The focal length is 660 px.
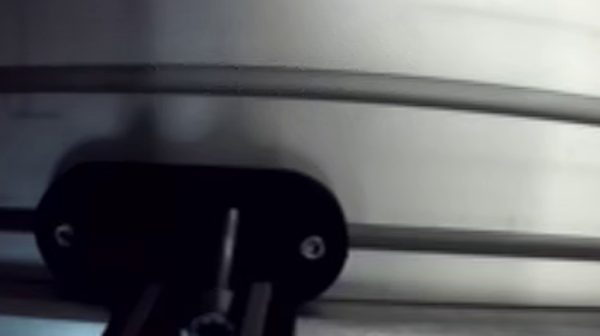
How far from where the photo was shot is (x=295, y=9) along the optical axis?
194 mm

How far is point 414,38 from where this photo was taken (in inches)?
7.71

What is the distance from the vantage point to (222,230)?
7.82 inches

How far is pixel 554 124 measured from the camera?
0.667 feet

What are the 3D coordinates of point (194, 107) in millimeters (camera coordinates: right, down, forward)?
(-33, -19, 203)

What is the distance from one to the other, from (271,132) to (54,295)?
9.8cm

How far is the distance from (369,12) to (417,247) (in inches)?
3.18

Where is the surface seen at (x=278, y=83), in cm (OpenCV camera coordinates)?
(-0.7, -2.7, 20.5)

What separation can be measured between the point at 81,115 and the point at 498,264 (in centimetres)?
14.9

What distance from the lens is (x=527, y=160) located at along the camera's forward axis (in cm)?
20.7

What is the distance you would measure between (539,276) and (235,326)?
11.7 cm

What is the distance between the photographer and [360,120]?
0.670 feet

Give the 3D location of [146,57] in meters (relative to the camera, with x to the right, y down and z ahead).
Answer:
(-0.047, -0.035, 0.198)

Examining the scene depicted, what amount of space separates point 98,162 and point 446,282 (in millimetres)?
124

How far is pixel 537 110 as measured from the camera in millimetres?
206

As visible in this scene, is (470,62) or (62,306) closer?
(470,62)

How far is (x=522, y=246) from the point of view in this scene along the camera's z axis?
219mm

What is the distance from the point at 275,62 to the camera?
199mm

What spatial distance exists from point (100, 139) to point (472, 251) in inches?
5.13

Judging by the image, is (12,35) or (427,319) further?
(427,319)

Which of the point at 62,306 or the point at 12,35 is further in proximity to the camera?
the point at 62,306
